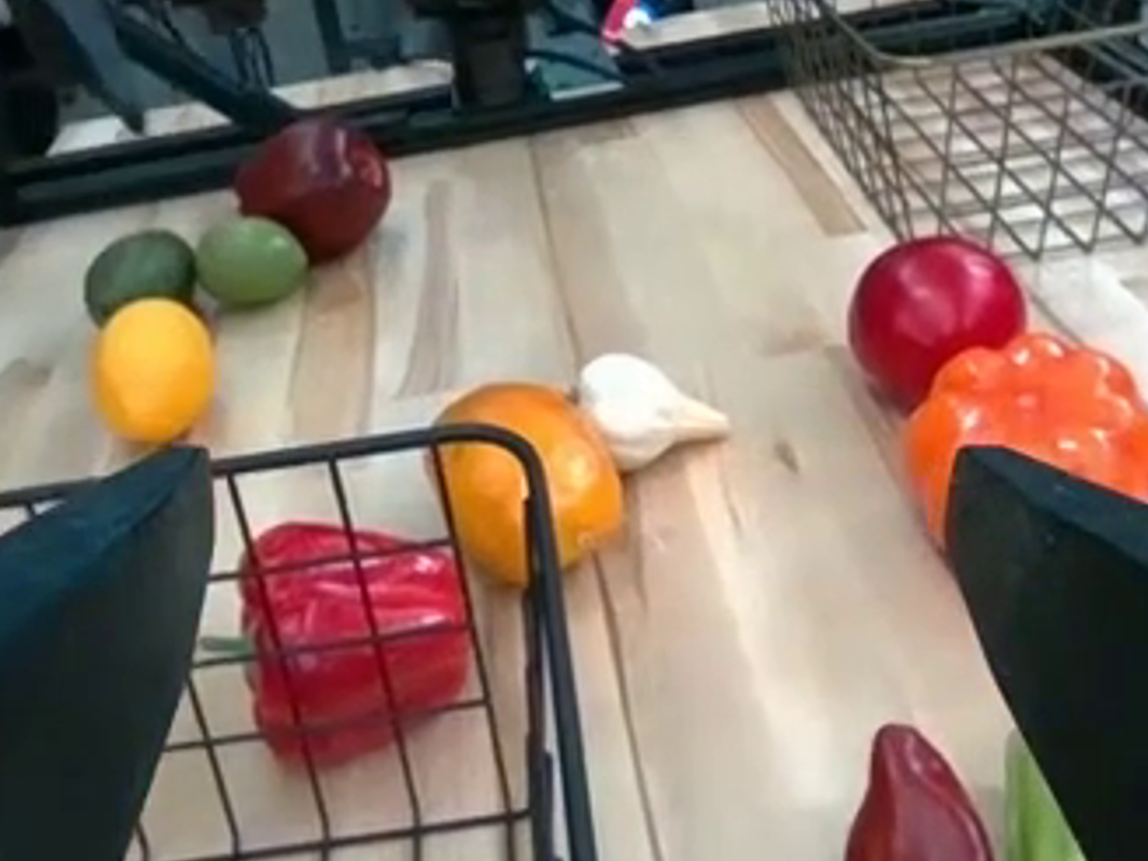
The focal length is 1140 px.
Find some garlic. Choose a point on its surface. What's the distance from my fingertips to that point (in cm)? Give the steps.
Where the fingertips would meet: pixel (609, 505), depth ≈ 10.9 cm
Garlic: pixel (638, 407), depth ≈ 44.6 cm
Ahead = object depth - fingertip depth = 44.6 - 10.9 = 33.7 cm
Right of the fingertips ≈ 4.4 cm
Down from the fingertips ≈ 1.9 cm
Total distance = sqrt(ahead^2 + right^2 + down^2) = sqrt(33.7^2 + 4.4^2 + 1.9^2) = 34.0 cm
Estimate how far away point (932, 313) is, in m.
0.44
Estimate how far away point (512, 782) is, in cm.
34.9
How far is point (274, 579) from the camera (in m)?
0.34
